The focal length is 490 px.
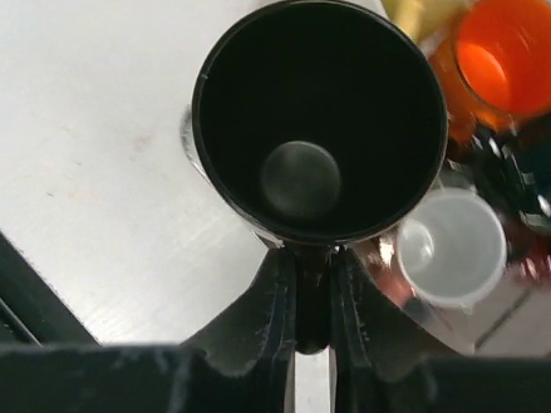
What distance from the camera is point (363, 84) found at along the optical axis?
0.498 feet

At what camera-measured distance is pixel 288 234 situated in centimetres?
12.0

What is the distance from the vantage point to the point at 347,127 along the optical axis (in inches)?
6.57

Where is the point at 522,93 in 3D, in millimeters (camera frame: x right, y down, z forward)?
(188, -86, 355)

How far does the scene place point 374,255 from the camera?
1.014ft

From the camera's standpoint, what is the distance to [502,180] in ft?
1.249

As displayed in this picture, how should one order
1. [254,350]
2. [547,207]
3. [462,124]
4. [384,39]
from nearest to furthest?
1. [254,350]
2. [384,39]
3. [547,207]
4. [462,124]

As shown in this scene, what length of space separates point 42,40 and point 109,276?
0.180 metres

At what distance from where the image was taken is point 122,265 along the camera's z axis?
36.1 cm

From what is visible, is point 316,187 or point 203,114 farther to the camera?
point 316,187

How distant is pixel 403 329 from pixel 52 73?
0.362m

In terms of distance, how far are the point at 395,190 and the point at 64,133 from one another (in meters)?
0.297

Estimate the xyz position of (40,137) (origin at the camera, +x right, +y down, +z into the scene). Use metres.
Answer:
(-0.168, -0.050, 0.366)

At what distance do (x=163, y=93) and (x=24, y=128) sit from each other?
101mm

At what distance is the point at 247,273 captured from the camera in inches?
14.33

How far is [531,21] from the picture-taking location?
0.321 m

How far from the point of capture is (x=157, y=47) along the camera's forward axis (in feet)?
1.237

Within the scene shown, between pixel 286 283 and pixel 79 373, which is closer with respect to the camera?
pixel 79 373

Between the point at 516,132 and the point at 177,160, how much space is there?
254mm

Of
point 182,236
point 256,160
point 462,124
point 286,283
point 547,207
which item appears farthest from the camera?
point 182,236

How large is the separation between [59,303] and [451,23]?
0.331m

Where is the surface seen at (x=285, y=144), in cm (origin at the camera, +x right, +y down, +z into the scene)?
(0.4, -2.2, 17.9)
